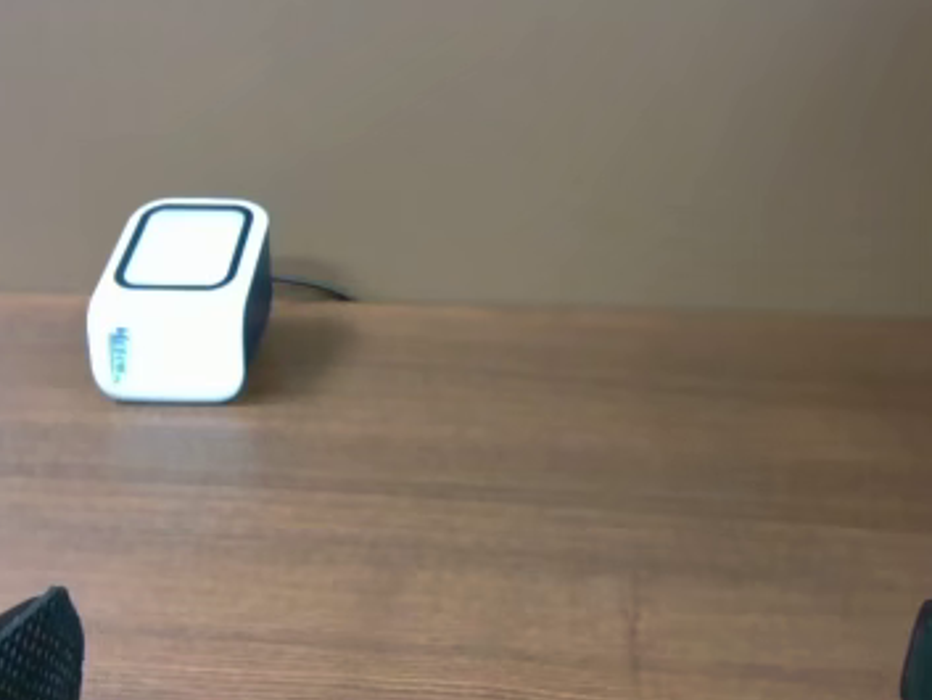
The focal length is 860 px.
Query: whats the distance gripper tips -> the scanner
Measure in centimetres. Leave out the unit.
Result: 43.1
